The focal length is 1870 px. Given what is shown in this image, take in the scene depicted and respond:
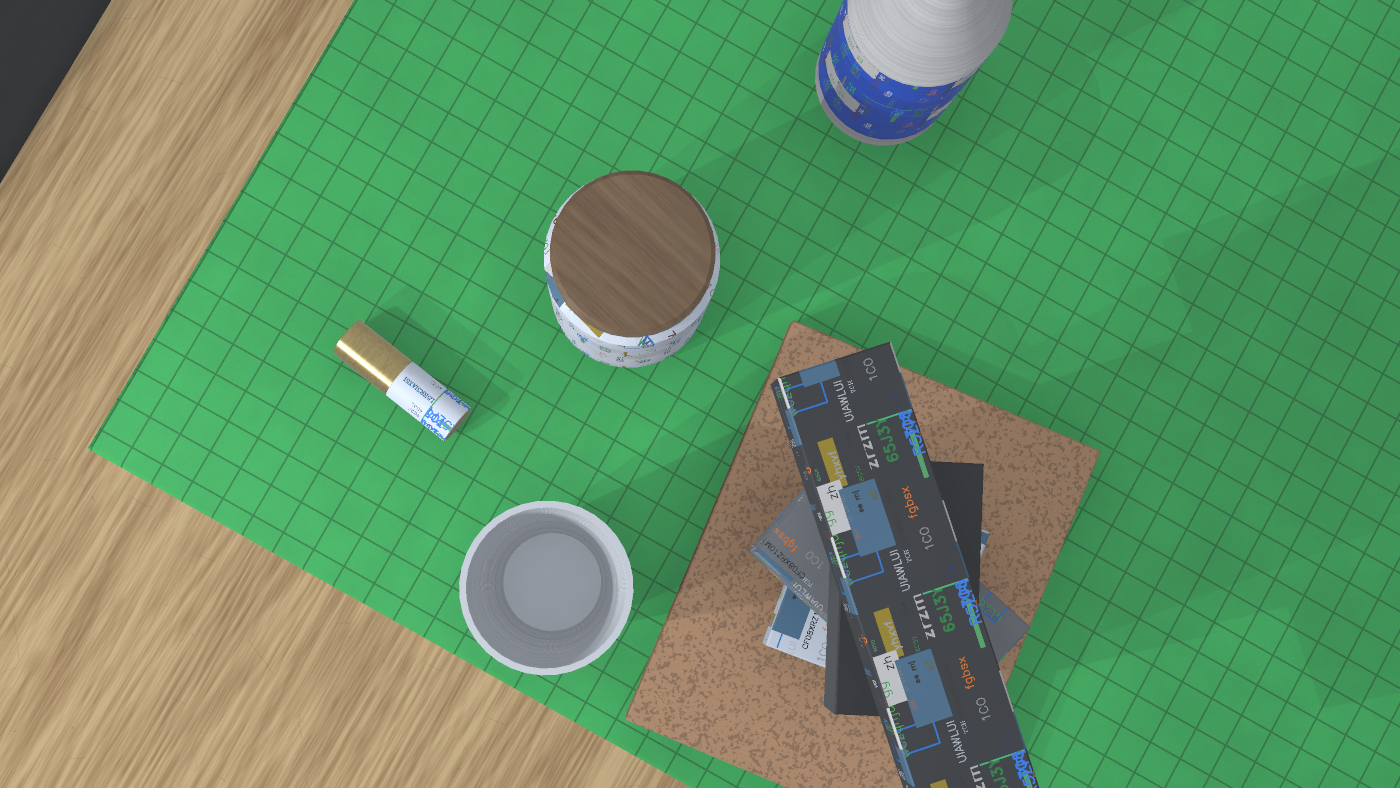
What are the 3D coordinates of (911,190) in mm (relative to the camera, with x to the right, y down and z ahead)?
(107, -103, 950)

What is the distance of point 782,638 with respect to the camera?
0.888m

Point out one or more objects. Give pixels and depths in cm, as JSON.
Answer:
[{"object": "jar", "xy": [631, 267], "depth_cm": 80.3}, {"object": "battery", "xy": [401, 380], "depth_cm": 90.9}]

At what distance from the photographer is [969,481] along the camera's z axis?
80.5 centimetres

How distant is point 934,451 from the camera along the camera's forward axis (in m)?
0.920

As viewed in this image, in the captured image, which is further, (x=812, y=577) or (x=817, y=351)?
(x=817, y=351)

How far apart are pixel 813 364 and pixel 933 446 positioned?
7.1 centimetres

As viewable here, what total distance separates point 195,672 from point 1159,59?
3.125ft

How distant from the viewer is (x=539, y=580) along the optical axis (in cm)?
92.2

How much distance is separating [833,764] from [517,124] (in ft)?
1.159

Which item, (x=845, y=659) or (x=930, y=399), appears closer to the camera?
(x=845, y=659)

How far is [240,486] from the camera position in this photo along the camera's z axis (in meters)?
0.922

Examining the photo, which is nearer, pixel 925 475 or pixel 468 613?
pixel 925 475

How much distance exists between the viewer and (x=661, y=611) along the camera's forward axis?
3.046ft

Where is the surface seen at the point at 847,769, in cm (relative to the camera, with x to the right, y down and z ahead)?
(7.1, 18.2, 90.6)

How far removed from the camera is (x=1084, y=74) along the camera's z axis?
0.959 m

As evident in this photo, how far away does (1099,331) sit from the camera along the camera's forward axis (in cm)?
95.0

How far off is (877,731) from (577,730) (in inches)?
26.53
